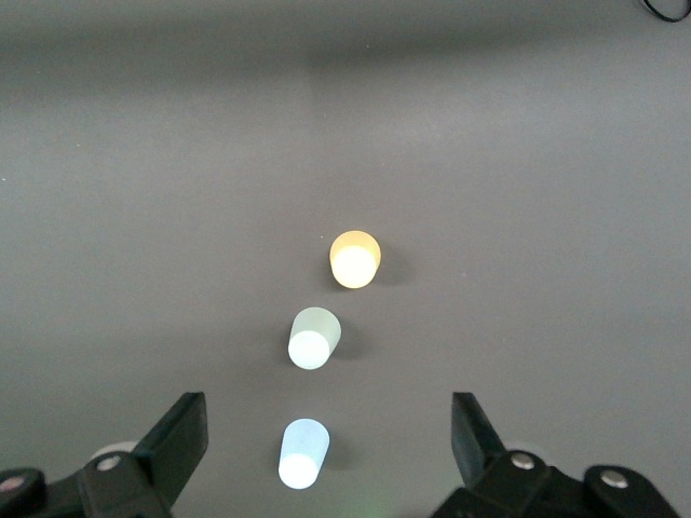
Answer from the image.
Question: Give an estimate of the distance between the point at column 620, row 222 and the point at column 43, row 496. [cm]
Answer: 70.1 cm

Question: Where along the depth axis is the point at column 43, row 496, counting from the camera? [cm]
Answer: 9.9 cm

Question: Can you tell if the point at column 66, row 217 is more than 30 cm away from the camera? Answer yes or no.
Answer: Yes

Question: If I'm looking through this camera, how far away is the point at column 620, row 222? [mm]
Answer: 606 mm

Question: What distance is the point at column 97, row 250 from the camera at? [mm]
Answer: 641 mm

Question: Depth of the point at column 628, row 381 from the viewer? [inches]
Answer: 25.6 in

